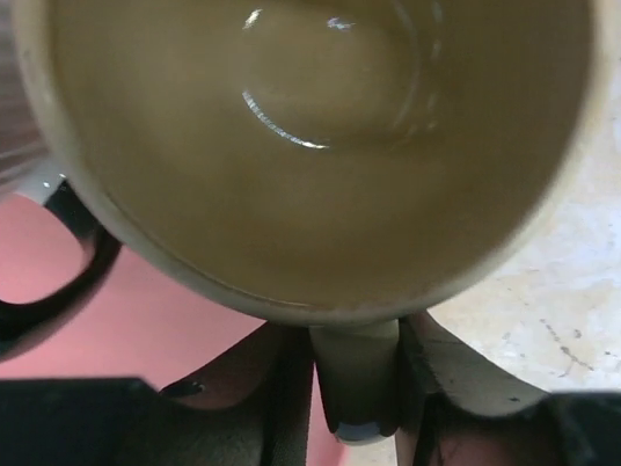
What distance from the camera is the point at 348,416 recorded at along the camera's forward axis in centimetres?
10.9

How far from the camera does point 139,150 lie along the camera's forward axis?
9.7 centimetres

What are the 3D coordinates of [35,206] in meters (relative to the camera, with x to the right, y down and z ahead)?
(-0.091, -0.009, 0.174)

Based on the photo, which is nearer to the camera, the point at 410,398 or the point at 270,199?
the point at 410,398

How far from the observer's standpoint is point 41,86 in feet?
0.246

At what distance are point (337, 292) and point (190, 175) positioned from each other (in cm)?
4.2

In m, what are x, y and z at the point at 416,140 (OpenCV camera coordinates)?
(0.030, -0.026, 0.137)

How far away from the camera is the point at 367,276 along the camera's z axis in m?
0.096

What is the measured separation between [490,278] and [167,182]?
0.123 m

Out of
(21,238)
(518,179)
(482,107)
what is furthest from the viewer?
(21,238)

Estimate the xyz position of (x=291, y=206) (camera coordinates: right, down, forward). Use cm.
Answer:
(-0.4, -0.6, 12.2)

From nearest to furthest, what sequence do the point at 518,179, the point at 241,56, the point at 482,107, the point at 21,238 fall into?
the point at 518,179 < the point at 482,107 < the point at 241,56 < the point at 21,238

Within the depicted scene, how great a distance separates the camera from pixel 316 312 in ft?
0.291

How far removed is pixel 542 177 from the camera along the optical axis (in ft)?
0.258

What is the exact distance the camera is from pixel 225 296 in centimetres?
9.0

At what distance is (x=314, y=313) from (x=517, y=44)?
0.214 feet

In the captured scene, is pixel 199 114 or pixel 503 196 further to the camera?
pixel 199 114

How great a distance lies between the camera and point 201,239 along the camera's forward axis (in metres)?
0.097

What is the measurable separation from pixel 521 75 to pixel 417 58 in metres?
0.054

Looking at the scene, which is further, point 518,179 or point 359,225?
point 359,225

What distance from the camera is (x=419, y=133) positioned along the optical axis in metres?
0.137

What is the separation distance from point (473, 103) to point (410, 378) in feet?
0.213

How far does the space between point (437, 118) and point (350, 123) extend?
1.11 inches
